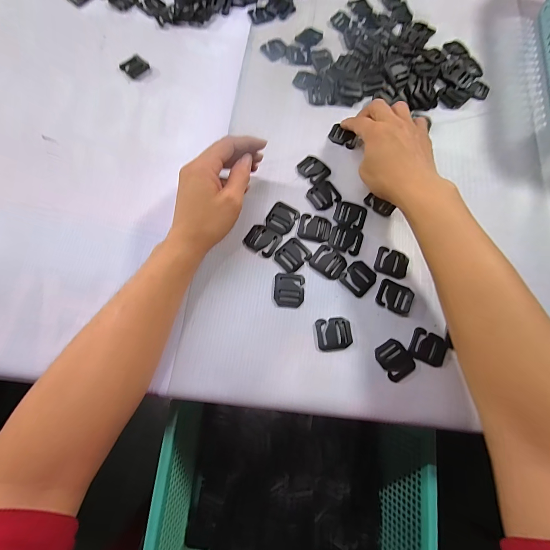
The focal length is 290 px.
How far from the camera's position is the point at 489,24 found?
0.434 m

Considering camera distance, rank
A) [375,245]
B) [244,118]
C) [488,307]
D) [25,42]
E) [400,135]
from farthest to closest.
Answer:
[25,42], [244,118], [375,245], [400,135], [488,307]

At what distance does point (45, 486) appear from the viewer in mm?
202

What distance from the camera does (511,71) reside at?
16.17 inches

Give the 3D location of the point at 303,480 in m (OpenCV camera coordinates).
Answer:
(0.037, 0.266, 0.379)

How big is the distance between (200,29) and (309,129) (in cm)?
22.4

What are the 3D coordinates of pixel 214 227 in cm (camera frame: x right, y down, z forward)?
(-5.4, -4.3, 26.4)

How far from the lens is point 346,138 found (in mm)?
360

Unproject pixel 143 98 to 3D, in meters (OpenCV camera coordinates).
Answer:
(-0.167, -0.224, 0.372)

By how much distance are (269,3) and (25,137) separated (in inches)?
14.67

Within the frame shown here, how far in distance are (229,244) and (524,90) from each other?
1.496 ft

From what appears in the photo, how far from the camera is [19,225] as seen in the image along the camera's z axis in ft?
1.005

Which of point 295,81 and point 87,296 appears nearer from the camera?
point 87,296

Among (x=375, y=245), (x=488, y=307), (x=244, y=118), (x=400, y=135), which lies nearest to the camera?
(x=488, y=307)

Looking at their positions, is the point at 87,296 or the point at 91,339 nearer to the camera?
the point at 91,339

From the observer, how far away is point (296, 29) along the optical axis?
16.22 inches

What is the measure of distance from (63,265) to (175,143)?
0.185 metres

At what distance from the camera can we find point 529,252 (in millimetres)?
326

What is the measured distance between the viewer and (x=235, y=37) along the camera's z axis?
407 millimetres

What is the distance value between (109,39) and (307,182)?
34.0 centimetres

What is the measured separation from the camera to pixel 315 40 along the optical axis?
0.407 m

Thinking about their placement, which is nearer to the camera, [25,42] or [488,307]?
[488,307]

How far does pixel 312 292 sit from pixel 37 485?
0.843 feet
